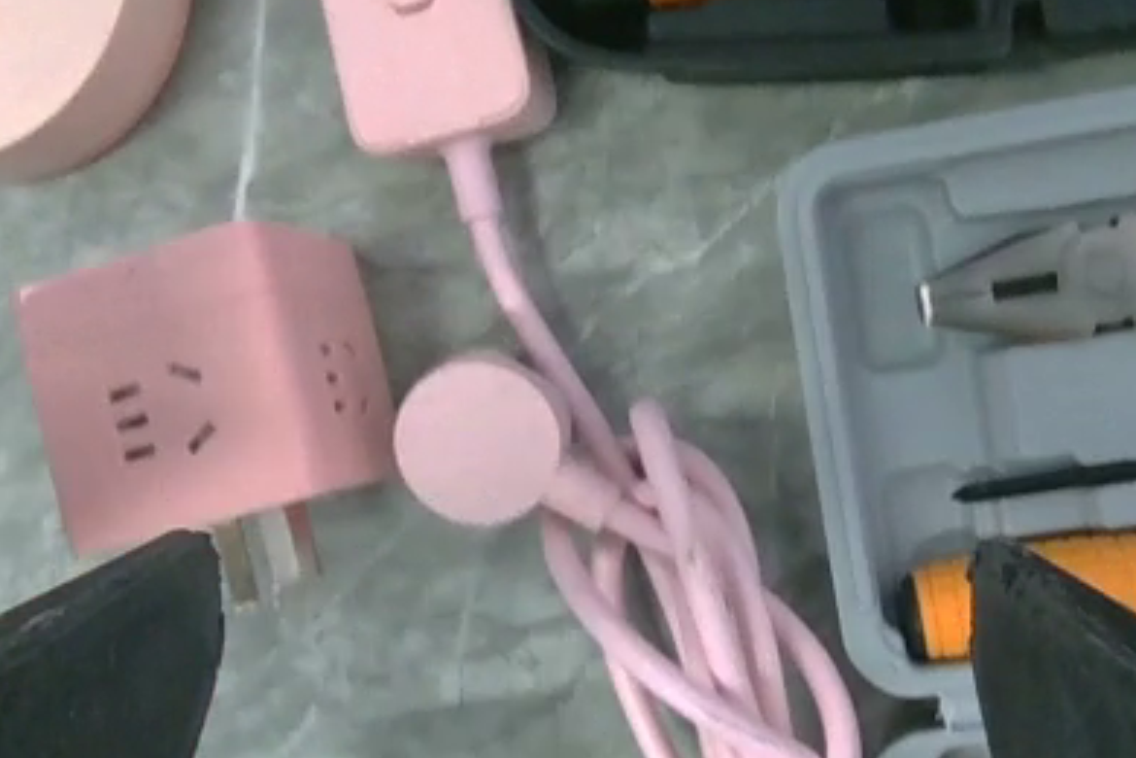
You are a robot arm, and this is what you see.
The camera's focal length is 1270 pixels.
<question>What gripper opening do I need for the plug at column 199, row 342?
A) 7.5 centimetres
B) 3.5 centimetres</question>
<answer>A</answer>
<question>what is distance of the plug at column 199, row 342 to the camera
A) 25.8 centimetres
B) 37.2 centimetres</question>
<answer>A</answer>
